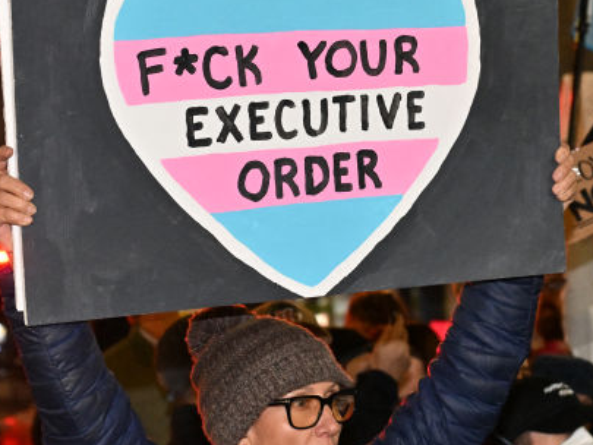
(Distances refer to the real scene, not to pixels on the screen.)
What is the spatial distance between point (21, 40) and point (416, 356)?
190 inches

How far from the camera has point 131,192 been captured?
3.45 m

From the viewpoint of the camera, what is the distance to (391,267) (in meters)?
3.61

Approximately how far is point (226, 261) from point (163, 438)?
369 cm

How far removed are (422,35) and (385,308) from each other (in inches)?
169

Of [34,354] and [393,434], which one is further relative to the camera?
[393,434]

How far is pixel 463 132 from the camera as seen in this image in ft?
12.1

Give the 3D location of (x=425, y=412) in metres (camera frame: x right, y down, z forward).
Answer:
(0.31, 0.46, 4.10)

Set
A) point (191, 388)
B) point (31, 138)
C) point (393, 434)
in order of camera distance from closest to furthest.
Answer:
point (31, 138), point (393, 434), point (191, 388)

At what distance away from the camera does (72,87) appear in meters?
3.40

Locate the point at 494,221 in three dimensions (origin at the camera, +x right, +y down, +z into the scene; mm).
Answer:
(431, -2, 3683)

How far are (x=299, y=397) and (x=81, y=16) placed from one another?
100 cm

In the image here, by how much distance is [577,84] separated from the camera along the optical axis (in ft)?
30.2

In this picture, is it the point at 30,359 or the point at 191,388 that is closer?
the point at 30,359

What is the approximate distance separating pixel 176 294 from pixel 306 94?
1.65 feet

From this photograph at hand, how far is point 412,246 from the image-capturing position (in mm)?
3629

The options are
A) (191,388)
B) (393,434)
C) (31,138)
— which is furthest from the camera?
(191,388)

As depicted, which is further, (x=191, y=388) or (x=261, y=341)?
(x=191, y=388)

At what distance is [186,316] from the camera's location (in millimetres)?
6218

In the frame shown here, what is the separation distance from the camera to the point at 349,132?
3.60 m

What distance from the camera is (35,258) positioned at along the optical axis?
11.0 ft

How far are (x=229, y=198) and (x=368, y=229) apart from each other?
31 cm

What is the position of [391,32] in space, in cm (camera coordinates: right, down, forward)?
(20, -41, 362)
